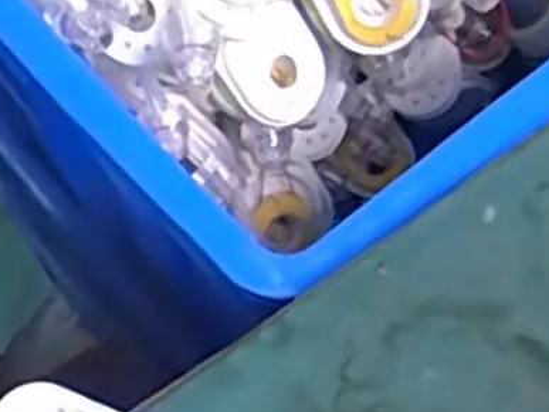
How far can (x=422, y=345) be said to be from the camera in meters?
0.322

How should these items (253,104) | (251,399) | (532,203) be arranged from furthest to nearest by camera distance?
(253,104), (532,203), (251,399)

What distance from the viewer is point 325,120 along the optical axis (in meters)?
0.591

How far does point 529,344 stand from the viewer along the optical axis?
323 mm

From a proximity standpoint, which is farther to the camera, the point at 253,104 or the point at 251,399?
the point at 253,104

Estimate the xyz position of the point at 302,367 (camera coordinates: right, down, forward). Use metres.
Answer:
(0.009, 0.049, 0.321)

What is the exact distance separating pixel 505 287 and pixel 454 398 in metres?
0.042

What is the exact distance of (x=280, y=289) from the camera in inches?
13.69

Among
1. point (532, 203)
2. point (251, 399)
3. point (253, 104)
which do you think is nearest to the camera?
point (251, 399)

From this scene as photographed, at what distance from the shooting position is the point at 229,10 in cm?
45.6

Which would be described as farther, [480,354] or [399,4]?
[399,4]

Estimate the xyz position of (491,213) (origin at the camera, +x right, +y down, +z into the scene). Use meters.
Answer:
(0.071, 0.003, 0.347)

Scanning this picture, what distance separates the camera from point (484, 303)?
330 mm

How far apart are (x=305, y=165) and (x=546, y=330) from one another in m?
0.278

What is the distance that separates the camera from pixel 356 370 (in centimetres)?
32.0

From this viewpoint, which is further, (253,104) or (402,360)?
(253,104)

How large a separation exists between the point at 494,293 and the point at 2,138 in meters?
0.397

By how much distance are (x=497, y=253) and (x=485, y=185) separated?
0.085ft

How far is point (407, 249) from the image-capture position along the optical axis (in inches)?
13.50

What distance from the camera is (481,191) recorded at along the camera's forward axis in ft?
1.158

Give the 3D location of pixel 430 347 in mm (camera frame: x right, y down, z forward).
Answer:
(47, 43, 322)

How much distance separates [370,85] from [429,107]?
3.6 centimetres

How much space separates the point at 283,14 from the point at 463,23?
15.7 centimetres
